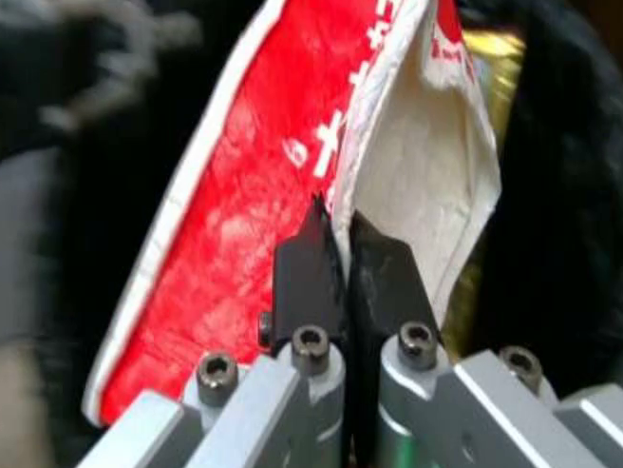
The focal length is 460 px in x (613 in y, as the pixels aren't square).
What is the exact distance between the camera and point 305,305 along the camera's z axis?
103 millimetres

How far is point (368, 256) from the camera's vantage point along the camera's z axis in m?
0.116

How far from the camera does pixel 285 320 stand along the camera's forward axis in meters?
0.099

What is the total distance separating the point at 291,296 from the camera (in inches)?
4.12

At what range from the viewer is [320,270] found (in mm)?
113

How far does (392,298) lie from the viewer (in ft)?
0.344
